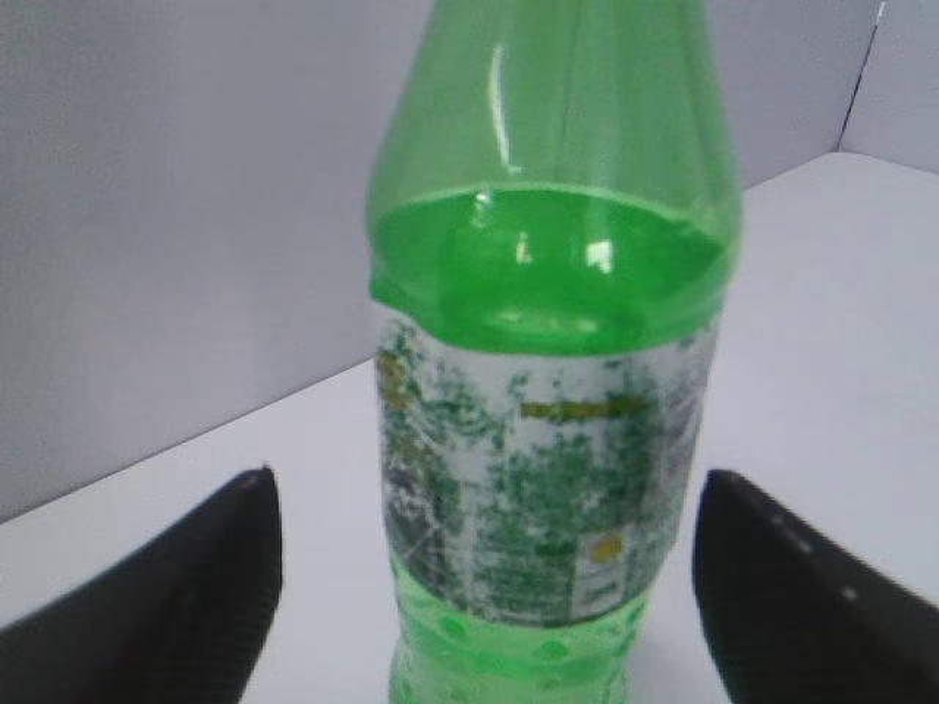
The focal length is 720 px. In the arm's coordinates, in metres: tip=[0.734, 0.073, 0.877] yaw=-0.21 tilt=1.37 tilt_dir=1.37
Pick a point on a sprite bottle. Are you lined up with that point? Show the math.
Sprite bottle: at (546, 368)
Going straight down, the gripper lands at: (483, 518)
Offset right in the image ≈ 0.010 m
Offset up in the image ≈ -0.001 m
Image right, in the arm's axes = (cos(yaw), sin(yaw)) = (cos(-0.21), sin(-0.21)) = (0.978, -0.208)
Image up, in the arm's axes = (-sin(yaw), cos(yaw)) = (0.208, 0.978)
Move = offset right × image right + offset up × image up = 0.010 × (0.978, -0.208) + (-0.001) × (0.208, 0.978) = (0.010, -0.003) m
Goal = tip + move = (0.734, 0.073) + (0.010, -0.003) = (0.744, 0.070) m
Distance to move = √(0.010² + (-0.003)²) = 0.010 m
Lined up (within 0.02 m)? 0.010 < 0.02, so yes
